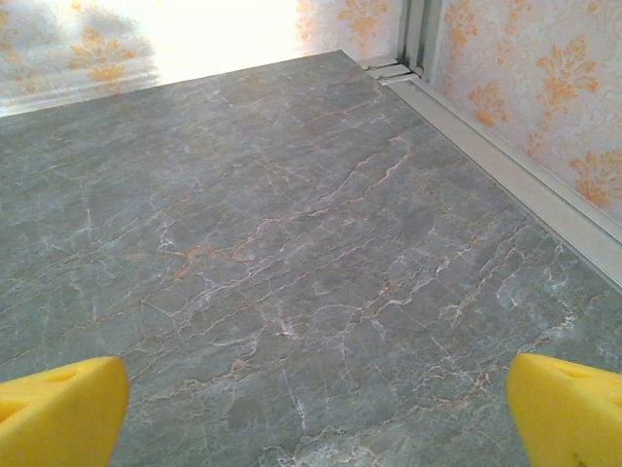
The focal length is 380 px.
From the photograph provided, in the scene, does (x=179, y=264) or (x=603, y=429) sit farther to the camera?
(x=179, y=264)

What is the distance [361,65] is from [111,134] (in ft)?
0.96

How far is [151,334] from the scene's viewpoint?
19.4cm

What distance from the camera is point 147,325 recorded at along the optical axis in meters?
0.20

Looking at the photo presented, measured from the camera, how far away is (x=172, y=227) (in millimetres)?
250

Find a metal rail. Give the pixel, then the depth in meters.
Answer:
(505, 166), 0.305 meters

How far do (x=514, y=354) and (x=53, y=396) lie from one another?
0.591 feet

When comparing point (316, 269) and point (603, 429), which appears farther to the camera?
point (316, 269)

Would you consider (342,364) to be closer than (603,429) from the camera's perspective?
No

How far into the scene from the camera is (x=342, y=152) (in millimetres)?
302

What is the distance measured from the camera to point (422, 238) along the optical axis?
23.2 centimetres

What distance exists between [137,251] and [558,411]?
8.97 inches

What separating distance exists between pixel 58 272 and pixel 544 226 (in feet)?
0.98

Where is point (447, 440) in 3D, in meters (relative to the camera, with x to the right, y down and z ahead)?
(0.054, 0.085, 0.153)

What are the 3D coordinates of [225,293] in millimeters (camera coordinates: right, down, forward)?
(-49, 35, 210)

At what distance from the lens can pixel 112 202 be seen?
0.891ft

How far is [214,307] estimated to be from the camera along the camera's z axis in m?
0.20

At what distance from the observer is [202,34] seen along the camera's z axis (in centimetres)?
39.5
